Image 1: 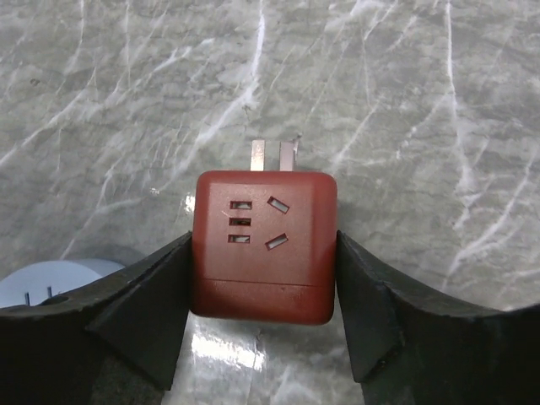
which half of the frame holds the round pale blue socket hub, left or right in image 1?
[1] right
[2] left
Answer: 2
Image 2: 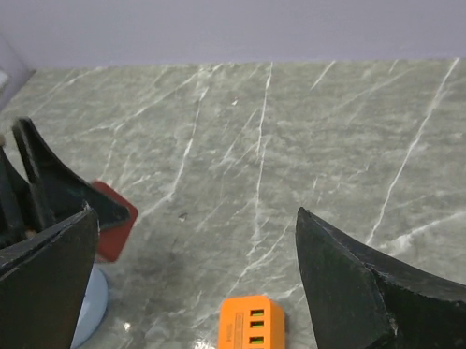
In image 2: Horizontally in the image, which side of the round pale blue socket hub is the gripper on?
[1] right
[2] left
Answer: 1
